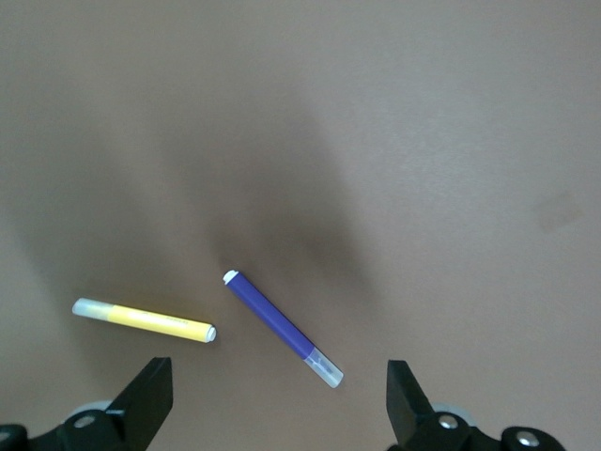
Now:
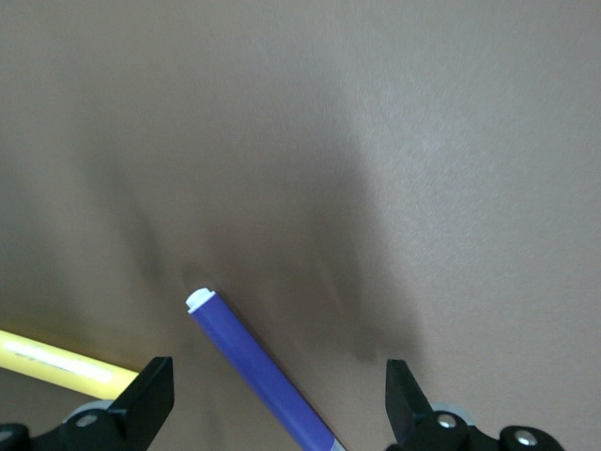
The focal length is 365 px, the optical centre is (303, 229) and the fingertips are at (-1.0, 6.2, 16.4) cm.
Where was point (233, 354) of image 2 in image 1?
[253, 307]
